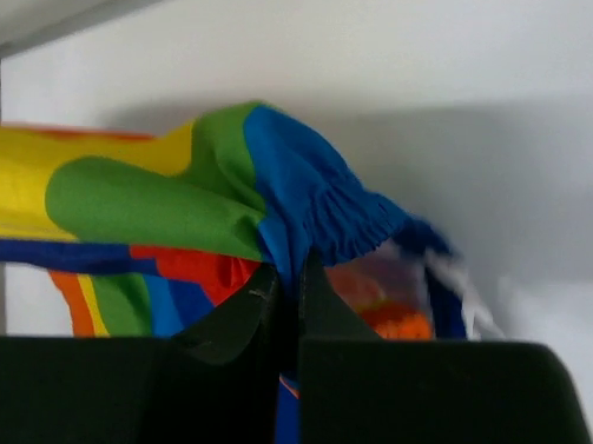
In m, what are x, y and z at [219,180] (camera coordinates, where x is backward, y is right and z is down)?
(-0.149, -0.024, -0.013)

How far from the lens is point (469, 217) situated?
304mm

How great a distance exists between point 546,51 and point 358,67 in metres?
0.129

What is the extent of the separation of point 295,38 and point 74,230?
28.7 centimetres

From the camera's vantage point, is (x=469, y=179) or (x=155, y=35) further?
(x=155, y=35)

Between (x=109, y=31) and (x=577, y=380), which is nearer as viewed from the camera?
(x=577, y=380)

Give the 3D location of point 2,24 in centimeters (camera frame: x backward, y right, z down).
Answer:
(-59.0, -37.7, -25.5)

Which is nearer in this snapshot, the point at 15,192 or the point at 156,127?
the point at 15,192

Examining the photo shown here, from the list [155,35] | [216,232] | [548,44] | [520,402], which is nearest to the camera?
[520,402]

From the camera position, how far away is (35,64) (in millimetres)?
609

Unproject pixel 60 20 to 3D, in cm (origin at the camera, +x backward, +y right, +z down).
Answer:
(-57.2, -29.5, -25.3)

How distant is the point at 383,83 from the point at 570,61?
0.398 ft

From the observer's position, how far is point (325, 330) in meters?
0.083

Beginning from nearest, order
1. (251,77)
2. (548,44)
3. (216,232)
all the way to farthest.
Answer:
(216,232), (548,44), (251,77)

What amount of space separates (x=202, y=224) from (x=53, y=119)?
55.3 centimetres

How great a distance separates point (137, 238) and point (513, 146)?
0.792ft

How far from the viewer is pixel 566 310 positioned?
27.5 cm

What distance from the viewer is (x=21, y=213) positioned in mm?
146

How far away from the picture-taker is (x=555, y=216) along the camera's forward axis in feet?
0.900

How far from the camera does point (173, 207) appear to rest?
0.444 ft

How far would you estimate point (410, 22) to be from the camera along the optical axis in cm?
31.9

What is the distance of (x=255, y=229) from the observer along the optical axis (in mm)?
131

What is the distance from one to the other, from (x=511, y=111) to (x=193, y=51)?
29.8cm
